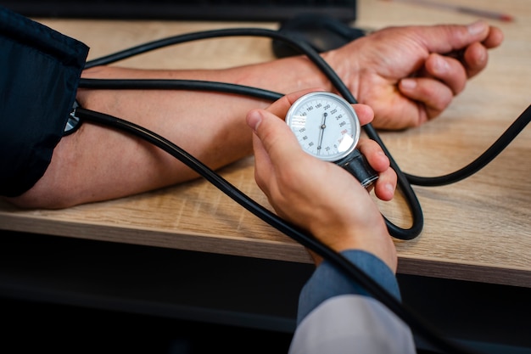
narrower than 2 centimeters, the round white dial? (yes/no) no
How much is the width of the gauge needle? Looks like 0.3 centimeters.
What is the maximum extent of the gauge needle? About 2.7 centimeters, I think.
